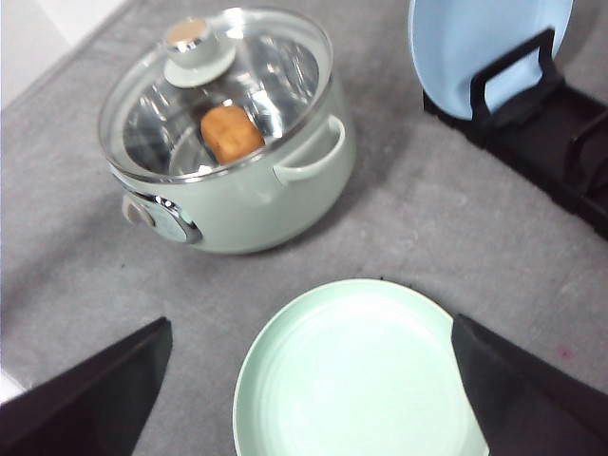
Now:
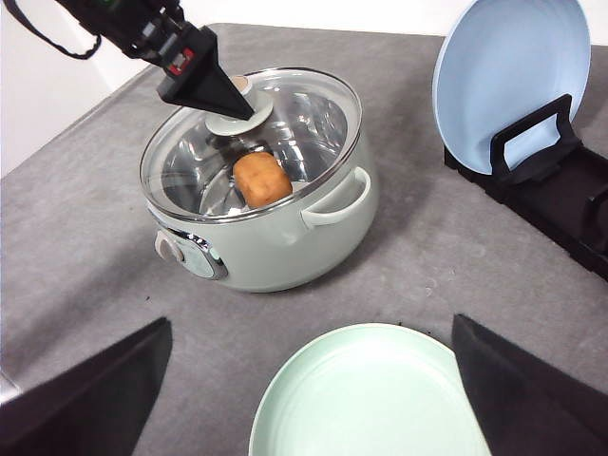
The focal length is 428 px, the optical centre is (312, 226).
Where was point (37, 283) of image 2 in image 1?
[7, 257]
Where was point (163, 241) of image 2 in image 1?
[131, 206]
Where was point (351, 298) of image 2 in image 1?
[331, 255]
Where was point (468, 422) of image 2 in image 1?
[451, 371]
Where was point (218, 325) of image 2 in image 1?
[196, 289]
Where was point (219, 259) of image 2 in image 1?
[192, 222]
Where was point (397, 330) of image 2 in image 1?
[380, 285]
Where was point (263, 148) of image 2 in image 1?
[231, 102]
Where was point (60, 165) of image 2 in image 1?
[20, 131]
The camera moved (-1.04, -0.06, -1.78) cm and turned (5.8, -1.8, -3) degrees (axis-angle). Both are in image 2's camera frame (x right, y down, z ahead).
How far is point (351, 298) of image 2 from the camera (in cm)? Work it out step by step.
In image 1: (331, 255)
Lens distortion: small
With the camera's turn undone = (331, 255) rotated by (-5.8, 1.8, 3) degrees = (342, 300)
Disparity in x = 342 − 351 = -9 px, too small to triangulate
Estimated depth ≈ 45.2 cm
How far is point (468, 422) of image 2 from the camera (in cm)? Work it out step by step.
In image 1: (451, 371)
Lens distortion: small
With the camera's turn undone = (451, 371) rotated by (-5.8, 1.8, 3) degrees = (463, 431)
Disparity in y = 431 − 422 = 9 px, too small to triangulate
Estimated depth ≈ 34.3 cm
